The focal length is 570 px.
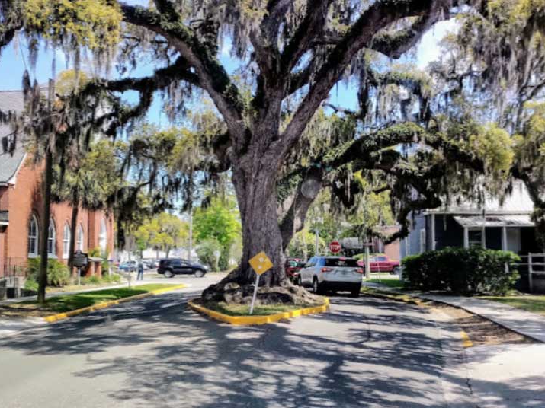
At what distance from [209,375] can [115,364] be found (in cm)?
176

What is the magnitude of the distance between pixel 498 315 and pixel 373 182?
42.8ft

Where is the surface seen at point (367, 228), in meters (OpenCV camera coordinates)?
(6.02, 1.56, 35.97)

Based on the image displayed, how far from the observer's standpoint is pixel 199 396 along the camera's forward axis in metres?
7.03

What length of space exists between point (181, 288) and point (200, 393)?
26453 millimetres

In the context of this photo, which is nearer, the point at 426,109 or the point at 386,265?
the point at 426,109

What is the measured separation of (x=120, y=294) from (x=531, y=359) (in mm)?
18776

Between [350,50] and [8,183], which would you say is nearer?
[350,50]

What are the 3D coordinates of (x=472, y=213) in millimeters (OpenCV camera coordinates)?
(10241, 486, 29190)

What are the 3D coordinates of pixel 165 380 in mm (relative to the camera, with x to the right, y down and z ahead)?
(-1480, 2457, 7836)

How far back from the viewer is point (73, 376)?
26.5ft

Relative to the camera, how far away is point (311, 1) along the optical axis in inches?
619

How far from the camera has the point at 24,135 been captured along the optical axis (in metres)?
20.4

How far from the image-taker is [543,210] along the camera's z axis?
68.7 ft

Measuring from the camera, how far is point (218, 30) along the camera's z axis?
16410mm

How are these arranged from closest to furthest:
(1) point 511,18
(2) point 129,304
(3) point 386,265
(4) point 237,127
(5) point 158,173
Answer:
(1) point 511,18
(4) point 237,127
(2) point 129,304
(5) point 158,173
(3) point 386,265

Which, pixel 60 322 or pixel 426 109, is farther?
pixel 426 109

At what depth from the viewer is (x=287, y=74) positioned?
16.9 meters

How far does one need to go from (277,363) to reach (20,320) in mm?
9318

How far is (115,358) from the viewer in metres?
9.33

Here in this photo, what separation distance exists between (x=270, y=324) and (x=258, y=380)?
17.8 feet

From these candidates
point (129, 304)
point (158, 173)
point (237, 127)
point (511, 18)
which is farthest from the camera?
point (158, 173)

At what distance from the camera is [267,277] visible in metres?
17.2
